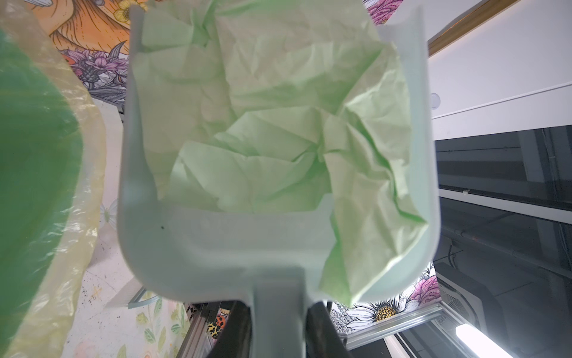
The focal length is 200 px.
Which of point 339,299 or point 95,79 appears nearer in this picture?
point 339,299

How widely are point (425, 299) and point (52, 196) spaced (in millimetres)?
1110

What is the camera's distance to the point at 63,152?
153 millimetres

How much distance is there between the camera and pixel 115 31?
38.4cm

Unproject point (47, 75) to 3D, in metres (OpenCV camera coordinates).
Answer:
(-0.168, -0.066, 0.145)

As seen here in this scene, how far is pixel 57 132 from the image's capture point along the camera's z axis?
0.156 metres

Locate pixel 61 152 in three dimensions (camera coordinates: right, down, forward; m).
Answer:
(-0.166, -0.015, 0.153)

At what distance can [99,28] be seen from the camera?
0.366 metres

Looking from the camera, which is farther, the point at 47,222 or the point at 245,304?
the point at 47,222

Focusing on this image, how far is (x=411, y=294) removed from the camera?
81.2 cm

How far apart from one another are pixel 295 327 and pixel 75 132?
8.06 inches

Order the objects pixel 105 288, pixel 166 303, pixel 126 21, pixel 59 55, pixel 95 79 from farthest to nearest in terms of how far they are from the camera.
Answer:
pixel 166 303 > pixel 95 79 > pixel 105 288 > pixel 126 21 > pixel 59 55

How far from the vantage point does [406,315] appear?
81.3 centimetres

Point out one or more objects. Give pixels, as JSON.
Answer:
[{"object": "pale grey-blue plastic dustpan", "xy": [217, 248]}]

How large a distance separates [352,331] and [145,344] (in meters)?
0.745

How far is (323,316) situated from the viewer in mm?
73

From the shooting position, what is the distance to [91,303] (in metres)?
0.386

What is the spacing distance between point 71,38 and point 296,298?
55.7 centimetres
